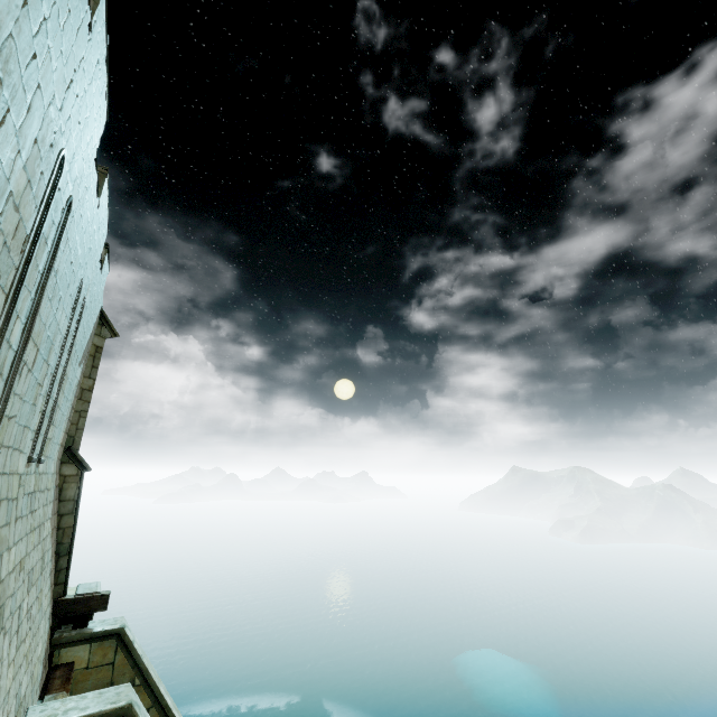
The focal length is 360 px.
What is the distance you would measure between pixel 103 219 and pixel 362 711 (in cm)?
10612

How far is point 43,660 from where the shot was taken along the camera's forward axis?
858cm

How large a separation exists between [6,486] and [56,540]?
6845 mm

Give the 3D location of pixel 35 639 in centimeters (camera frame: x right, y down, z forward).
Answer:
(-672, 583, 745)

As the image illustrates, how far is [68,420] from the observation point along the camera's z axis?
10.0 metres

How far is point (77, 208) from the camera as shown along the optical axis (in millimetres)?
5840

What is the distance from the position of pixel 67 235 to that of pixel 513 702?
4012 inches

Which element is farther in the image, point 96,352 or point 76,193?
point 96,352

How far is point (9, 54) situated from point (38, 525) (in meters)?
8.32

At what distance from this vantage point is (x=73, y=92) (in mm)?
4398

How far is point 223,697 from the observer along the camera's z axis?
7950cm

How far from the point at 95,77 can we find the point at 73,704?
1076cm

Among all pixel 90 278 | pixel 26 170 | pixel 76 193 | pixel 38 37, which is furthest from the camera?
pixel 90 278

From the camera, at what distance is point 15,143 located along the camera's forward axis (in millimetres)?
3152

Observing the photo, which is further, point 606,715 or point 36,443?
point 606,715

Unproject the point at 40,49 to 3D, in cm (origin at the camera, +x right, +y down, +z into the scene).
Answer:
(-289, -281, 326)

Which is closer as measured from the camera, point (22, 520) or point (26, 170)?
point (26, 170)

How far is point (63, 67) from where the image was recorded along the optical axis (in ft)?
12.8

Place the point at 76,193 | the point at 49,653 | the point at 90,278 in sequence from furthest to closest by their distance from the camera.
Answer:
1. the point at 49,653
2. the point at 90,278
3. the point at 76,193

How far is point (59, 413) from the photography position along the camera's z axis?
841 centimetres

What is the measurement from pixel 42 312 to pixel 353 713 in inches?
4268

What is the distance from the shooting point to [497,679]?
3039 inches

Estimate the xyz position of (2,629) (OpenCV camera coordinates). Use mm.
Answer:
(-5023, 3821, 5062)
